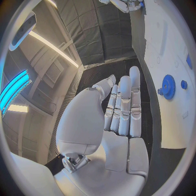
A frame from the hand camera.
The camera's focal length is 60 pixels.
Along the viewing direction, how far away is the point at <127, 57>? No need to be exact. -> Close to 1003mm.
Along the viewing direction, how far away is the point at <104, 49>? No need to be exact. -> Close to 992mm.
Along the viewing direction, how far away is the point at <147, 79>? No need to be exact. -> Close to 235mm.
Along the viewing direction, how far away is the point at <51, 104>? No need to be exact. -> Close to 1247mm.
Along the viewing direction, how far away is the point at <101, 58>? No need to be exact. -> Close to 1152mm.
